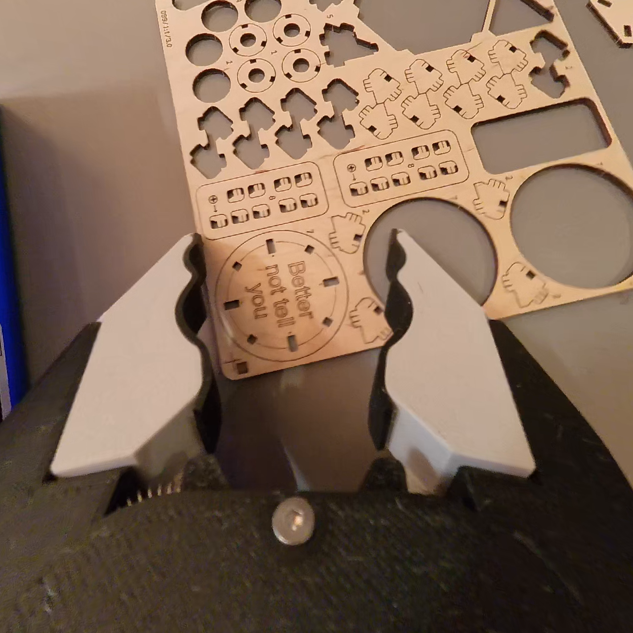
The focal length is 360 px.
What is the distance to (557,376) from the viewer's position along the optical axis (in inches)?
5.73

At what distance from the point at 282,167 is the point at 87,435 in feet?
0.407

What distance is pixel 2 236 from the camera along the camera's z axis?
0.141 meters

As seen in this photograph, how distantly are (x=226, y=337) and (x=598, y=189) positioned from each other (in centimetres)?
16.8

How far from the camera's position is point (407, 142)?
151 mm

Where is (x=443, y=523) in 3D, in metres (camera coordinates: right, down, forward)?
(0.017, 0.028, 0.055)

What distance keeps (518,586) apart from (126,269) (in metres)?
0.153

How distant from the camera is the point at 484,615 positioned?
0.048 meters

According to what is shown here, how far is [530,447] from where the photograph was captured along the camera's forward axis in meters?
0.069

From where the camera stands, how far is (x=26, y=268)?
5.77 inches

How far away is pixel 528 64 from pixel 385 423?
17.5cm

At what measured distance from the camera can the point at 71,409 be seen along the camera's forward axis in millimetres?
70

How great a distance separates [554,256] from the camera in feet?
0.490

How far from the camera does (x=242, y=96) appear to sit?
0.497ft

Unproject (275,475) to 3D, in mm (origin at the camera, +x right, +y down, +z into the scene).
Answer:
(-16, 58, 142)

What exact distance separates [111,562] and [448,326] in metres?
0.079

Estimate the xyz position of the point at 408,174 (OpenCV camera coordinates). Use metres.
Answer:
(0.039, -0.063, 0.150)

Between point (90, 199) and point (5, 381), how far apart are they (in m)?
0.079
